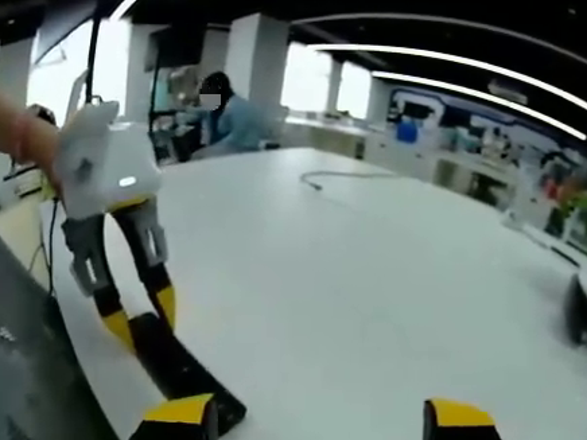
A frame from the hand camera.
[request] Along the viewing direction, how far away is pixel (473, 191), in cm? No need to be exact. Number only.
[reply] 300
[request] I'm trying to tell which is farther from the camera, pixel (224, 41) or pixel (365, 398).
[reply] pixel (224, 41)
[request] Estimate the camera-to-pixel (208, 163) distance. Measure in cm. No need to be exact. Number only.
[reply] 90
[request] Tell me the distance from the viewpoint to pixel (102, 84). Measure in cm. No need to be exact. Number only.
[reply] 266
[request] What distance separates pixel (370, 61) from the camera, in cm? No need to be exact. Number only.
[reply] 458
